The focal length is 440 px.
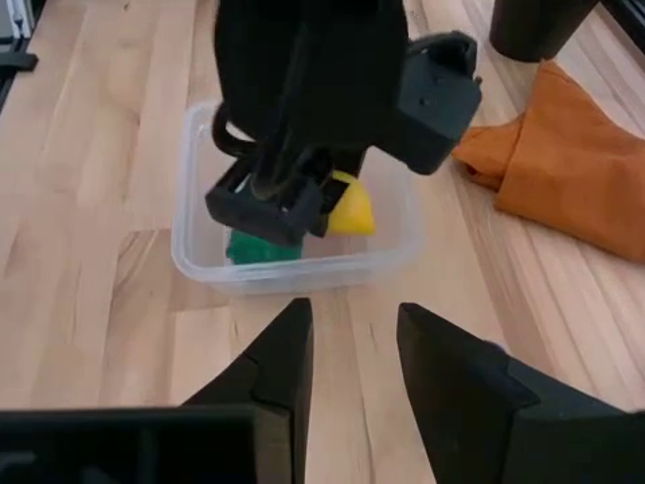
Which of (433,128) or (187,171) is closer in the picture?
(433,128)

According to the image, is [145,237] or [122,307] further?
[145,237]

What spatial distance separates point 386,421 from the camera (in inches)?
11.55

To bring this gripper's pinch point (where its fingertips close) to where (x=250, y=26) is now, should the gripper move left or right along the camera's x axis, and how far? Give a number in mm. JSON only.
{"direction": "left", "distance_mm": 29}

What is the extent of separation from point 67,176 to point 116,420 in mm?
436

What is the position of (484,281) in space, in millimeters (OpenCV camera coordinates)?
(130, 32, 353)

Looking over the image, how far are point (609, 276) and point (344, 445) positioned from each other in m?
0.255

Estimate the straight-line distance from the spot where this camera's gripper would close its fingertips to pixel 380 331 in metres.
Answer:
0.227

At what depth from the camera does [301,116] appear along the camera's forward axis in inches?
6.07

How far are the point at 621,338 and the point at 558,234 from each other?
95 mm

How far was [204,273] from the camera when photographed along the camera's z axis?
0.893 feet

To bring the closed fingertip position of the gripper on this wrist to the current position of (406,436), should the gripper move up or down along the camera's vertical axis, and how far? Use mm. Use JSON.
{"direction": "down", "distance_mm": 109}

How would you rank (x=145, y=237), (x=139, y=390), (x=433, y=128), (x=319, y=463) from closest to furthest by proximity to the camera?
1. (x=433, y=128)
2. (x=319, y=463)
3. (x=139, y=390)
4. (x=145, y=237)

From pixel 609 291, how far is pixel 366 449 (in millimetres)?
233

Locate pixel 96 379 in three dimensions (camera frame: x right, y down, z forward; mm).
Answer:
(-161, 98, 303)

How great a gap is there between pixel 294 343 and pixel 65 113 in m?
0.478

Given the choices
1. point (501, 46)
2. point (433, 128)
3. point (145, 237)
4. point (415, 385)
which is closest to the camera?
point (415, 385)

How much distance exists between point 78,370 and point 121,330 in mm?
39

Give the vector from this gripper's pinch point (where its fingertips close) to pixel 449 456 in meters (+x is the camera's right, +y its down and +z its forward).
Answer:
(0.016, 0.019, -0.030)

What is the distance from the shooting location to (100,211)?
14.99 inches

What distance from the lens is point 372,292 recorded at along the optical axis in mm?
345

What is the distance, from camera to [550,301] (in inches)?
13.58

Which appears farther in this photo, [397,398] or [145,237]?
[145,237]

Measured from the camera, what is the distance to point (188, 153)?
32.7 centimetres

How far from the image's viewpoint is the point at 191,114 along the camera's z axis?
1.150ft

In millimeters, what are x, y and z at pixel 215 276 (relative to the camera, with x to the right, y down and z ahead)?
(-67, 22, 272)

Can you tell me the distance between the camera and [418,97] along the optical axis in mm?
206
